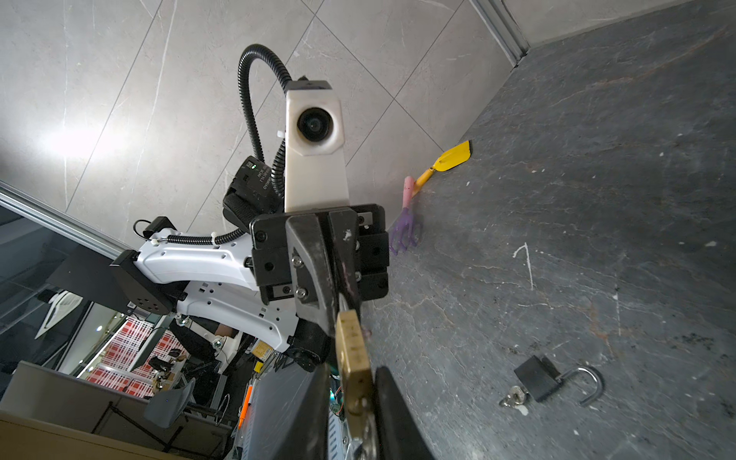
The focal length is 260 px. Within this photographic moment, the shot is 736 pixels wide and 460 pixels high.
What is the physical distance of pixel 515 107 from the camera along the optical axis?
53.6cm

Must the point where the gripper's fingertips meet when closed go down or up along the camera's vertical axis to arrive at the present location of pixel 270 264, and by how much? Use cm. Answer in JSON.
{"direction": "up", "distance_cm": 2.8}

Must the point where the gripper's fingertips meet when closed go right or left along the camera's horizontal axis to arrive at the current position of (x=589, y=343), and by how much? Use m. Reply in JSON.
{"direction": "right", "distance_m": 0.236}

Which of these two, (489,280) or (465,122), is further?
(465,122)

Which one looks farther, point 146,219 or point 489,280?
point 146,219

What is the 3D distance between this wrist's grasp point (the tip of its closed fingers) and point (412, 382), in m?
0.354

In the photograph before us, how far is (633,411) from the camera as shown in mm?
211

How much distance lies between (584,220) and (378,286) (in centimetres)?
29.6

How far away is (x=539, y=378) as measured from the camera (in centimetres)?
26.2

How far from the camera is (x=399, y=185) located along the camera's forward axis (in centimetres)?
75.7

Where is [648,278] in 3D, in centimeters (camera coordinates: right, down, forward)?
(28.1, 4.2, 24.4)

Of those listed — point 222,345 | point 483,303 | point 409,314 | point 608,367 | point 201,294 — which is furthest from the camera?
point 222,345

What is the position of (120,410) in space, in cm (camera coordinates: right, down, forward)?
(-203.5, 149.3, 226.9)

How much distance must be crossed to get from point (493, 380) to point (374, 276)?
23.1 cm

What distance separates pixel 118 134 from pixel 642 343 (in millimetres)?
935

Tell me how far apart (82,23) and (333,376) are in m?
0.844

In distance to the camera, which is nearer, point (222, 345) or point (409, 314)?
point (409, 314)

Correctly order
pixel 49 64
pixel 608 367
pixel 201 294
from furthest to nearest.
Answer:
1. pixel 49 64
2. pixel 201 294
3. pixel 608 367

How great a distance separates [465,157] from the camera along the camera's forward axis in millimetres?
580

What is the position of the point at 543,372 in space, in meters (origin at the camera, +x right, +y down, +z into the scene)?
(0.196, 0.135, 0.261)

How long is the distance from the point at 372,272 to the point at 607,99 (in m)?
0.452

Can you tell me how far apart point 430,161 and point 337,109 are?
25.73 inches

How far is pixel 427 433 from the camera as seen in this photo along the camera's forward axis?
33.4cm

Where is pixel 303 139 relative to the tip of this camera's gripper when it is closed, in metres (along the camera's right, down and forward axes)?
(-0.028, -0.102, 0.060)

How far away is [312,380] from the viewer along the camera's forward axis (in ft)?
0.275

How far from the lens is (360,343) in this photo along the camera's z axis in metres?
0.087

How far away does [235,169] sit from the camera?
670 millimetres
